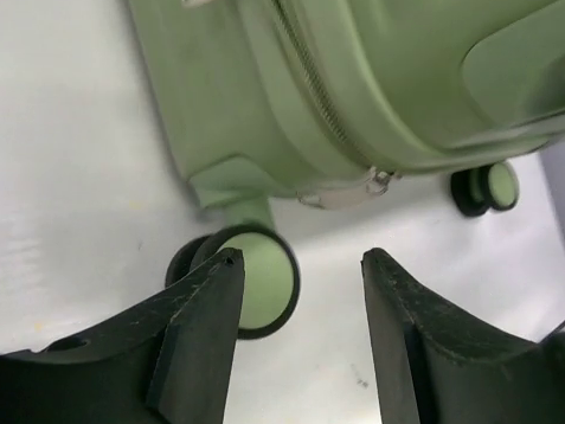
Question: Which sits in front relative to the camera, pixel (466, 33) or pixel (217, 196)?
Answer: pixel (466, 33)

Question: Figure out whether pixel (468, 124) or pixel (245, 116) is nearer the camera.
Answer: pixel (468, 124)

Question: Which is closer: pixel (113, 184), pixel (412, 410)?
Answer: pixel (412, 410)

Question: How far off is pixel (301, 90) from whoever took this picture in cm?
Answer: 16.7 cm

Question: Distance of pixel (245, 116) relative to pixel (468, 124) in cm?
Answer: 9.0 cm

